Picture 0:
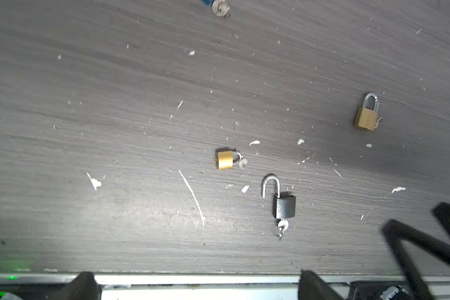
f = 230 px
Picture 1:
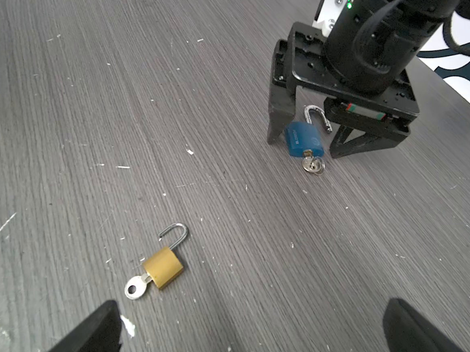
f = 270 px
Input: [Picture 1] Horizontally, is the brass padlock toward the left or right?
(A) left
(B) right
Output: (A)
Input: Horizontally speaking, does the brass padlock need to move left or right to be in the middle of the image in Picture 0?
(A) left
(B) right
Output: (A)
